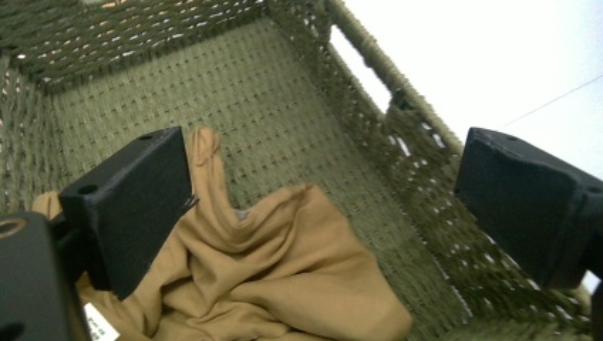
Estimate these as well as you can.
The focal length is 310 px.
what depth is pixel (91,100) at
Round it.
30 cm
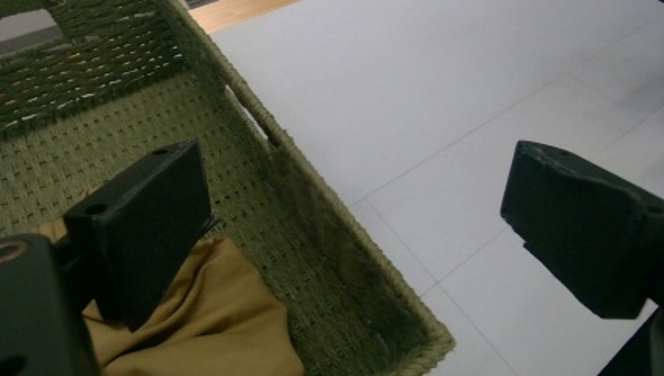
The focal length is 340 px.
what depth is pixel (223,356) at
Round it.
19 cm
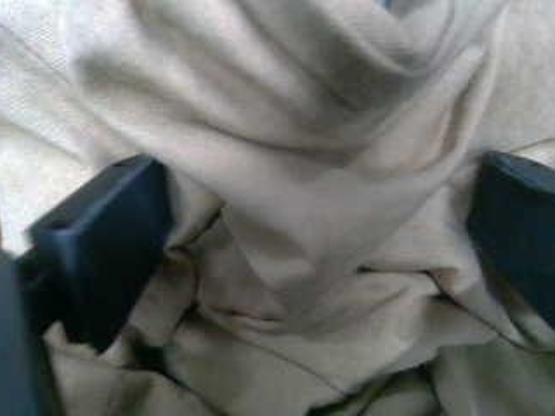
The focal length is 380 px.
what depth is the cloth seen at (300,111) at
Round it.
5 cm
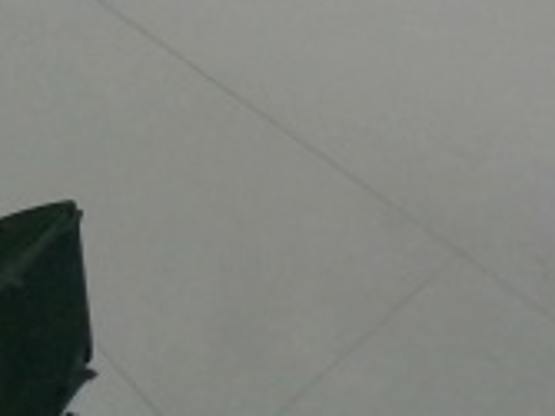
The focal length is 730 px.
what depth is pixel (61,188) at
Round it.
24 cm
